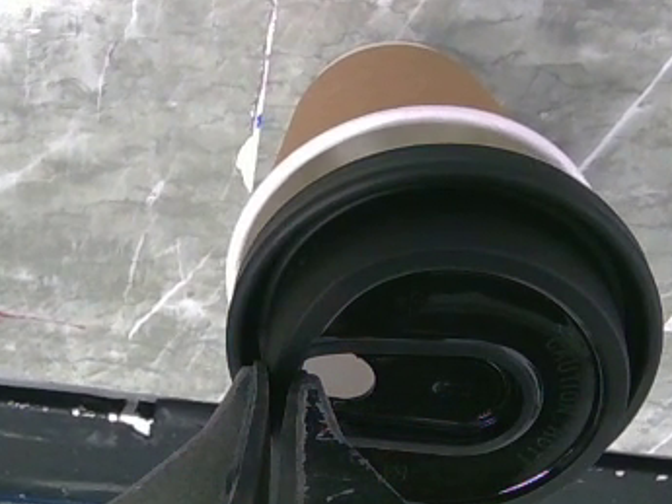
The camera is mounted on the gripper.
(1) Please tell me the depth of the point at column 139, row 244 as seen from the camera. Answer in cm. Just the number.
Solution: 27.8
(2) Please tell me the depth of the point at column 320, row 497 as seen from the camera. Answer in cm. Just the number.
Solution: 8.4
(3) Please tell me the depth of the point at column 445, row 501 as seen from the camera. Answer in cm. Just the number.
Solution: 16.7
(4) Please tell me the depth of the point at column 604, row 308 as seen from the camera. Answer in cm. Just the number.
Solution: 13.8
